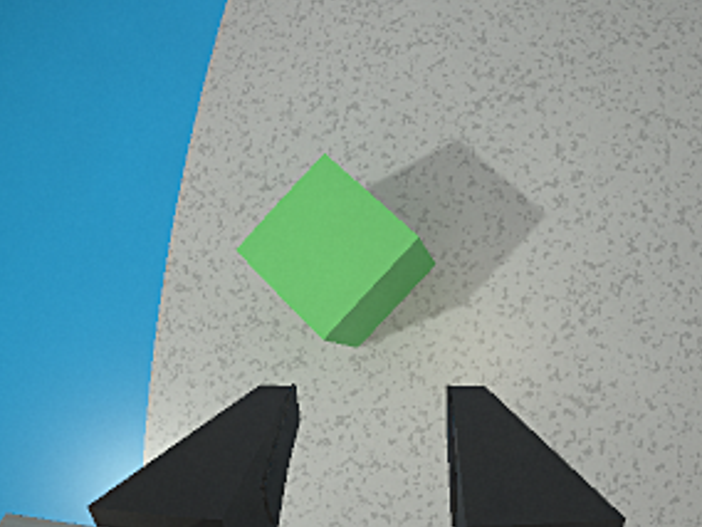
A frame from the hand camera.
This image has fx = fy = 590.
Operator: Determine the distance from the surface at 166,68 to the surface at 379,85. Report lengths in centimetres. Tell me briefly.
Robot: Best guess: 13.4 cm.
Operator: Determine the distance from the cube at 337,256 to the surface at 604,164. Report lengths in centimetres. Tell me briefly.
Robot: Best guess: 13.4 cm.
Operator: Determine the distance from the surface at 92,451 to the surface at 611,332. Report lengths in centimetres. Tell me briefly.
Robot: Best guess: 27.7 cm.
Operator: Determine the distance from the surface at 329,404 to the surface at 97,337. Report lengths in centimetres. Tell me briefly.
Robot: Best guess: 14.2 cm.
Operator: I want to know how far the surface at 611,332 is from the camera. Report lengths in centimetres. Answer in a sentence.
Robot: The surface at 611,332 sits about 24.3 cm away.
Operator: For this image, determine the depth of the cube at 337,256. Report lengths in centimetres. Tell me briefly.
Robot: Close to 22.7 cm.
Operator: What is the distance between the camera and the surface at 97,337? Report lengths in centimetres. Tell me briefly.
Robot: 31.2 cm.
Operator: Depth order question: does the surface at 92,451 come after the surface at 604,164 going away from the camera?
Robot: Yes
